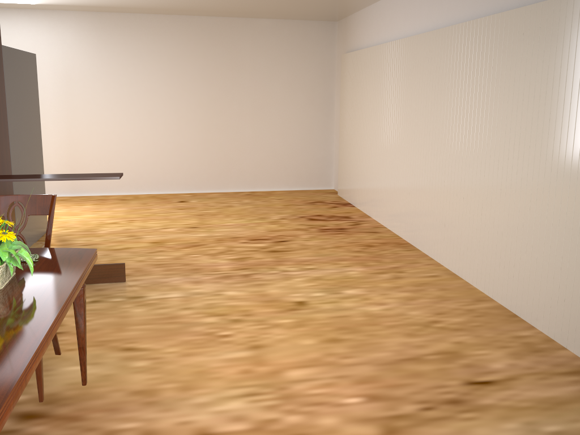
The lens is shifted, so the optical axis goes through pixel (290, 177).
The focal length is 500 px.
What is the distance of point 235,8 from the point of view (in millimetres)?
6242

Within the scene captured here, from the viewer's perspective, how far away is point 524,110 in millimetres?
3121

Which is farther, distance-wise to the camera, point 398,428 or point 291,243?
point 291,243

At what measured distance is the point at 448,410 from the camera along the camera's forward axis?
2.24 metres

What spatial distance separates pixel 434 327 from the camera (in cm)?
305

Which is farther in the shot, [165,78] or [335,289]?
[165,78]

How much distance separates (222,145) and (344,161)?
1.75m

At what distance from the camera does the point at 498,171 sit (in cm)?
340

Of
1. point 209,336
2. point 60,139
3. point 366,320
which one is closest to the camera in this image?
point 209,336

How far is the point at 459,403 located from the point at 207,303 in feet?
5.65

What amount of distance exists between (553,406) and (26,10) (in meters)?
6.94

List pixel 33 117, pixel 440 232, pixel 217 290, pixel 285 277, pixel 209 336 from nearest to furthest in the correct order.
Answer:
pixel 209 336, pixel 217 290, pixel 285 277, pixel 440 232, pixel 33 117

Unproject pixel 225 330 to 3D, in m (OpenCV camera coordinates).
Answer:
(-0.39, 0.91, 2.99)

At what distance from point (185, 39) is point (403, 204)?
3.85 metres

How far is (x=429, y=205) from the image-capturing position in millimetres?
4408

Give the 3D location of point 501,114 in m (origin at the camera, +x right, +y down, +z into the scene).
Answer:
(1.42, -0.42, 3.35)

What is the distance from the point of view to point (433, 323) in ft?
10.2

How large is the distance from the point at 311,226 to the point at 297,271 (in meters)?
1.42

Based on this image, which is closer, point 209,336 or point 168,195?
point 209,336

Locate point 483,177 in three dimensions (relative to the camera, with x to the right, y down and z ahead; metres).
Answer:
(1.38, 0.00, 3.57)

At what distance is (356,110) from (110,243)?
10.8 feet

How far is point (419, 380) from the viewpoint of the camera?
248 cm

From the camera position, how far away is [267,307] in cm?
331
